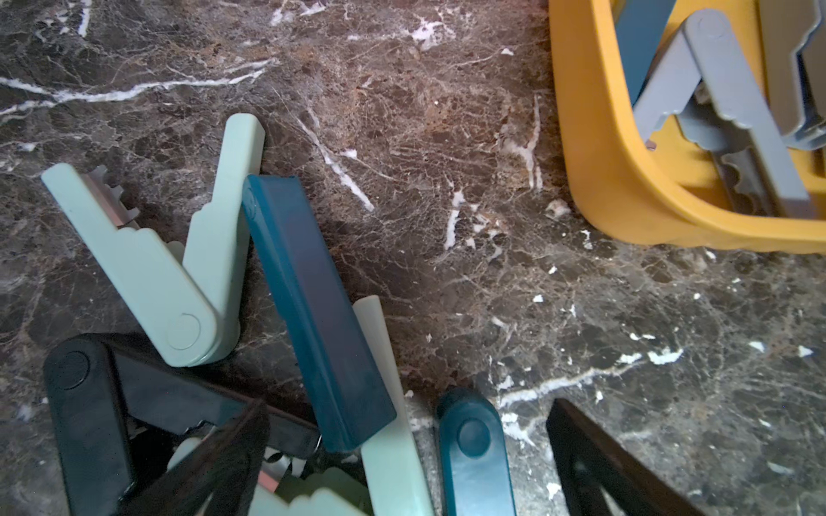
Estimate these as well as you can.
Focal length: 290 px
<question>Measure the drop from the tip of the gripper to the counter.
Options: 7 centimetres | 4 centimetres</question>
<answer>7 centimetres</answer>
